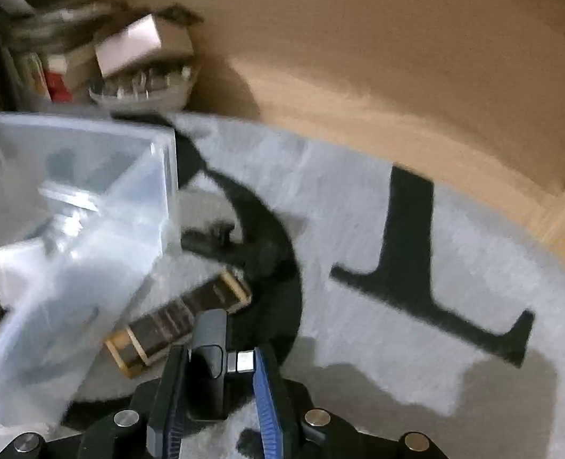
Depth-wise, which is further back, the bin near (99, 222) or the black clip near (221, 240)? the black clip
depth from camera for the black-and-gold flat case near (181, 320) 15.5 cm
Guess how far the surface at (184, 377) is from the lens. 9.0 cm
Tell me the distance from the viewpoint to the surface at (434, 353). 17.7 cm
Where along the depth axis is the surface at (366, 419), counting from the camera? 14.4 cm
